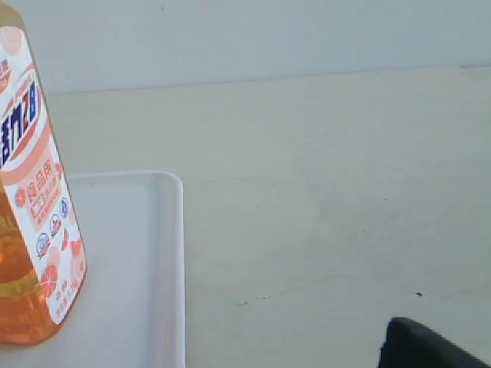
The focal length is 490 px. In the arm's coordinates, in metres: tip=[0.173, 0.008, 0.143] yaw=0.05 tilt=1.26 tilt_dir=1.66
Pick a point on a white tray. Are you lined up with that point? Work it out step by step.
White tray: at (133, 327)
Going straight down, the gripper lands: below the image
Offset right in the image ~ -0.053 m
Offset up in the image ~ 0.144 m
Image right, in the arm's axes = (cos(yaw), sin(yaw)) = (cos(0.05), sin(0.05)) = (0.999, 0.050)
Image up, in the arm's axes = (-sin(yaw), cos(yaw)) = (-0.050, 0.999)
Move = offset right * image right + offset up * image up = -0.053 * (0.999, 0.050) + 0.144 * (-0.050, 0.999) = (-0.060, 0.141) m
Goal = tip + move = (0.173, 0.008) + (-0.060, 0.141) = (0.113, 0.149) m
Distance to move = sqrt((-0.060)**2 + 0.141**2) = 0.153 m
Lined up (within 0.02 m)? 0.153 >= 0.02, so no
